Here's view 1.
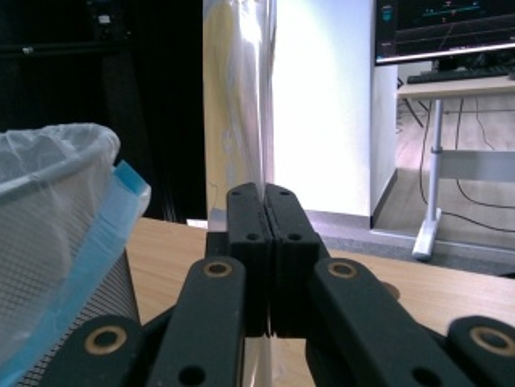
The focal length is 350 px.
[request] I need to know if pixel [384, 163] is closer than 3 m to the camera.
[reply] yep
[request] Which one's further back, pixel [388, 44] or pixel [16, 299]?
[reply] pixel [388, 44]
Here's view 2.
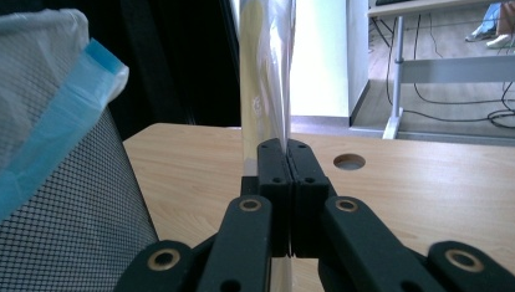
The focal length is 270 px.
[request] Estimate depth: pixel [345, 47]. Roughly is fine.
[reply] 1.6 m
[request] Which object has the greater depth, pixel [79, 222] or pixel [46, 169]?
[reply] pixel [79, 222]
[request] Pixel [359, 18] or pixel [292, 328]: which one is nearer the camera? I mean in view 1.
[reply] pixel [292, 328]
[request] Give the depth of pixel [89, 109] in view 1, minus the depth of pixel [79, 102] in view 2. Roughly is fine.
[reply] 1.2 m
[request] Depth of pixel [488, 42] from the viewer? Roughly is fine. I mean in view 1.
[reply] 1.5 m
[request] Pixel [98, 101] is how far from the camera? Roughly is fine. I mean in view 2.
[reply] 0.2 m
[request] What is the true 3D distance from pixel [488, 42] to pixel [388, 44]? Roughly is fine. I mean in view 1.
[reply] 0.4 m
